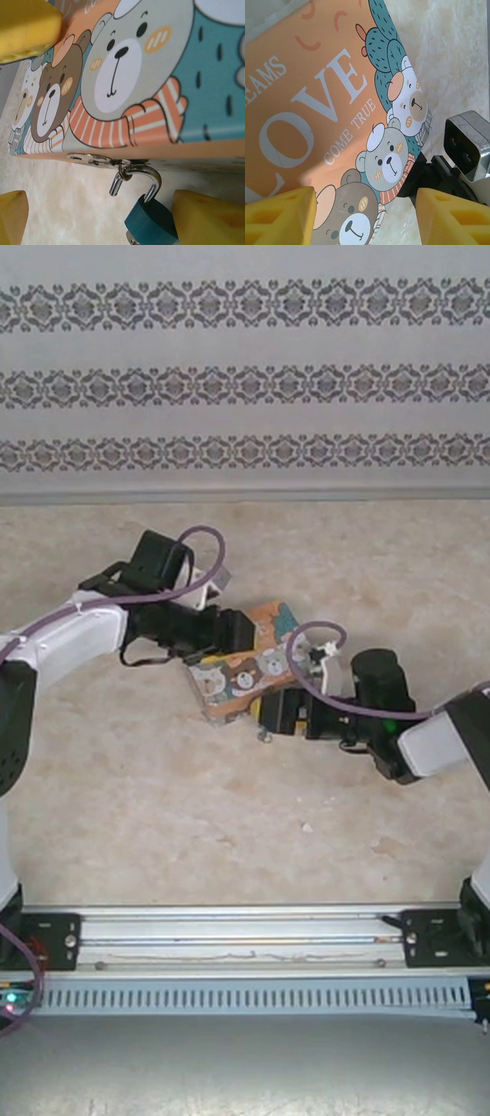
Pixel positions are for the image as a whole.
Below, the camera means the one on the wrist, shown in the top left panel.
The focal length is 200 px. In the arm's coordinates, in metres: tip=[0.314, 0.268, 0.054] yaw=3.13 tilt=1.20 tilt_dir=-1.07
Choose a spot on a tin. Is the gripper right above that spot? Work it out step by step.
Tin: at (140, 76)
Where the gripper would land: (130, 203)
Error right in the picture: about 0.053 m
Error up in the picture: about 0.023 m
Picture right, in the arm's axes = (cos(yaw), sin(yaw)) = (cos(3.13), sin(3.13)) = (-1.000, 0.012)
Picture up, in the arm's axes = (-sin(yaw), cos(yaw)) = (-0.012, -1.000)
Move = error right * picture right + error up * picture up = 0.053 * (-1.000, 0.012) + 0.023 * (-0.012, -1.000) = (-0.053, -0.022) m
Target = tip + move = (0.314, 0.268) + (-0.053, -0.022) = (0.261, 0.246) m
Length of the move = sqrt((-0.053)^2 + (-0.022)^2) = 0.057 m
Lined up (within 0.02 m)? 0.057 >= 0.02, so no
